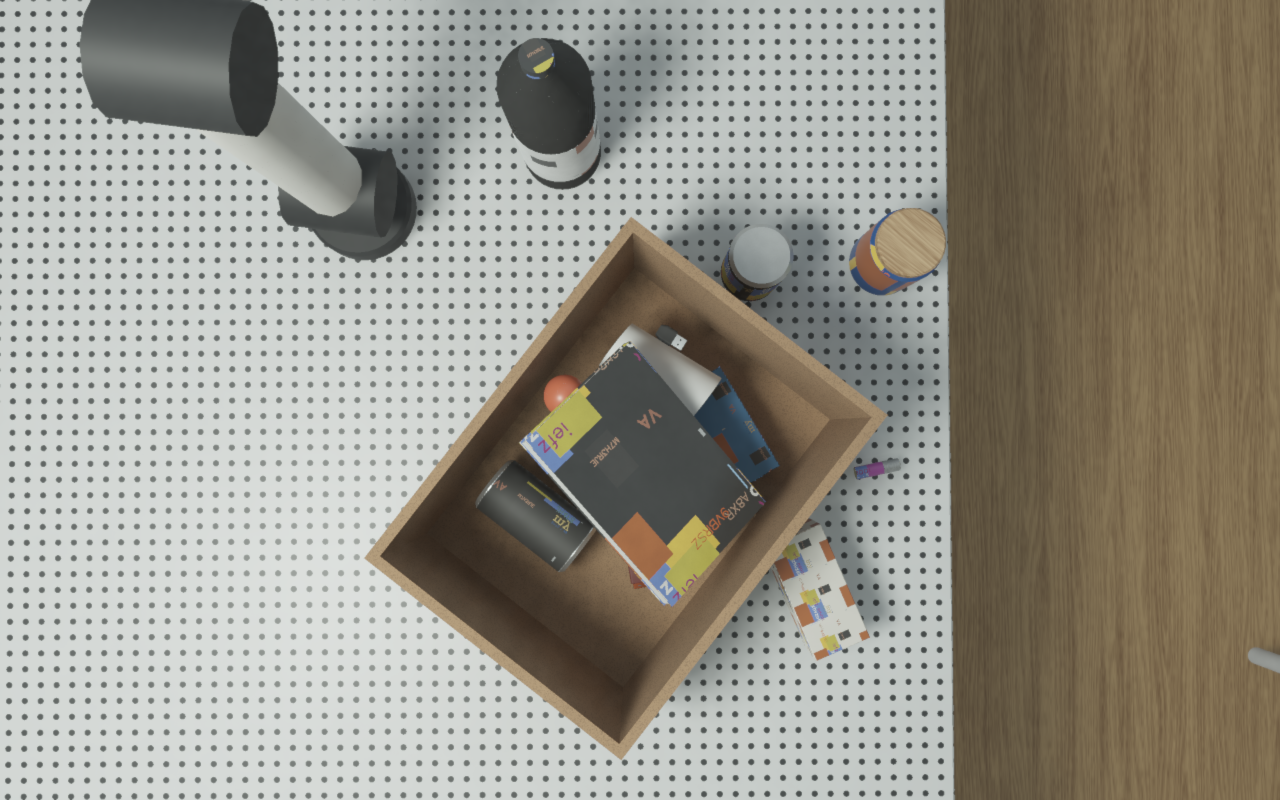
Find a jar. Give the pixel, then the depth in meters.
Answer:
(897, 251), 1.073 meters

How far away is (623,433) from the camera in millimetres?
1012

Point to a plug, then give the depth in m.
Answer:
(670, 337), 1.090 m

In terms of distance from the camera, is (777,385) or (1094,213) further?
(1094,213)

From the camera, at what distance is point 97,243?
1.212m

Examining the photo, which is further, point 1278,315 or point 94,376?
point 1278,315

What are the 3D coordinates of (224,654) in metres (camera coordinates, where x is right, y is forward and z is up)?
(-0.466, 1.199, -0.285)

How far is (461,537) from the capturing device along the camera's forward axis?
3.935 ft

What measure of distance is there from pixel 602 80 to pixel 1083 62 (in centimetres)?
105.7

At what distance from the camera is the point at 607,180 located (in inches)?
47.78

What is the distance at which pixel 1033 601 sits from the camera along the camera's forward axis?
183.0 centimetres

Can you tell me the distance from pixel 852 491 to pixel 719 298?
335 mm

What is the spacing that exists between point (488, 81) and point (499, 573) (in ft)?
1.829

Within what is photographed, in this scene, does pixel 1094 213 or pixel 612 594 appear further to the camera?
pixel 1094 213

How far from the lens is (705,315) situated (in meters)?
1.152

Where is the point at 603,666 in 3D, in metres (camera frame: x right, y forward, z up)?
(-0.041, 1.195, -0.298)

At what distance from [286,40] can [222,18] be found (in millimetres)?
567

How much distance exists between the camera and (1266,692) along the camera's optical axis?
5.989ft

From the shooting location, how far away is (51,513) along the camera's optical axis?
1.203 m
